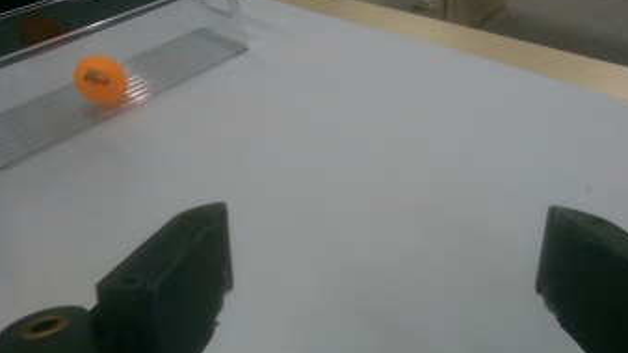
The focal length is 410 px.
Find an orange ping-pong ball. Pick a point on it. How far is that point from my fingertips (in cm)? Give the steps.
Where the fingertips would meet: pixel (378, 220), depth ≈ 11.2 cm
Orange ping-pong ball: pixel (99, 73), depth ≈ 33.0 cm
Ahead = object depth − fingertip depth = 33.0 − 11.2 = 21.8 cm
Right of the fingertips ≈ -21.2 cm
Down from the fingertips ≈ -10.8 cm
Distance = √(ahead² + right² + down²) = √(21.8² + (-21.2)² + (-10.8)²) = 32.3 cm
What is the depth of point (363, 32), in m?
0.438
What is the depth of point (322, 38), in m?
0.434
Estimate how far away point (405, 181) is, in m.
0.270
